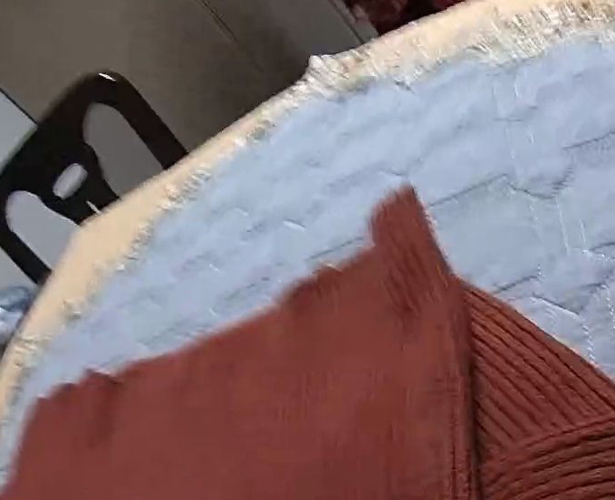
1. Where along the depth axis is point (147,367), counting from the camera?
28.1 cm
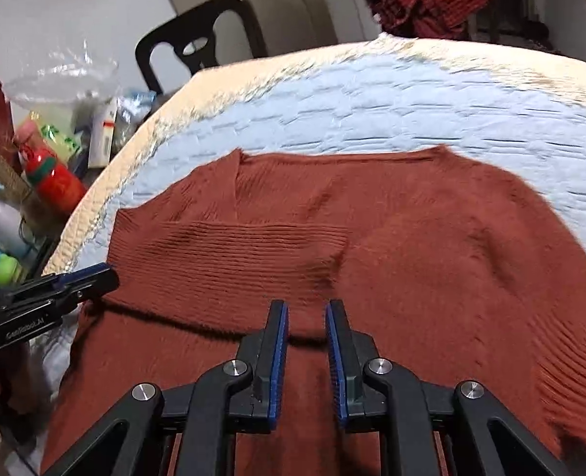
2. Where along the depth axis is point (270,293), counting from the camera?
17.7 cm
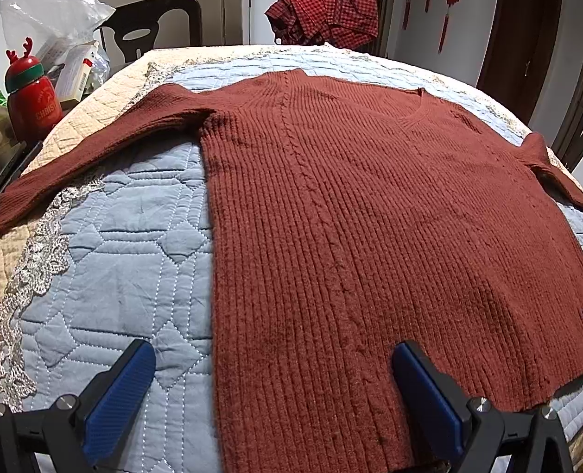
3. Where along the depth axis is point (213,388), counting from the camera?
9.0 cm
